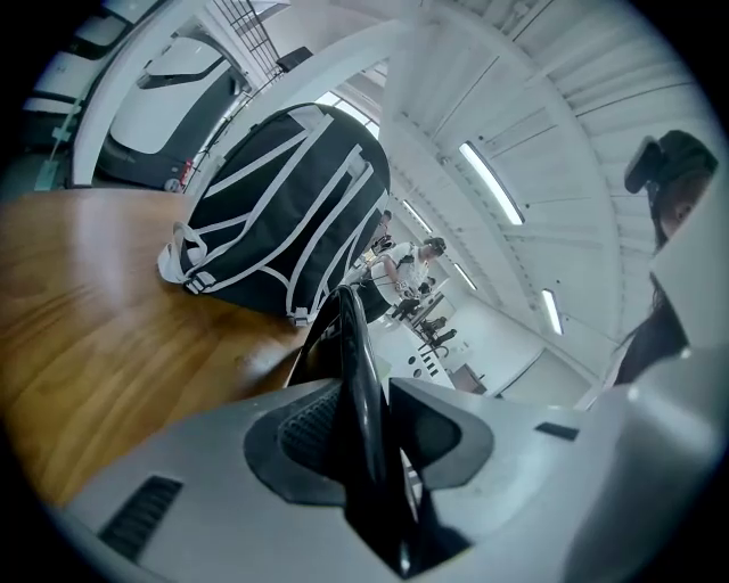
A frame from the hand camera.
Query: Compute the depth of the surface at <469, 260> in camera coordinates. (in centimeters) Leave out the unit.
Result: 442.3
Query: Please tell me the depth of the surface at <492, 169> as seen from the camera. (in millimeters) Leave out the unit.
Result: 1416
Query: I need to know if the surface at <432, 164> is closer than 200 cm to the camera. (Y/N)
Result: N.
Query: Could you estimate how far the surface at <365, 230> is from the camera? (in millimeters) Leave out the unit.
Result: 356
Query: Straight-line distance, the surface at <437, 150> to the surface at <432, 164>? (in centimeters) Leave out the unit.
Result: 49.5
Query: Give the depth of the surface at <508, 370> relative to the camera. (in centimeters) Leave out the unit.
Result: 333.5
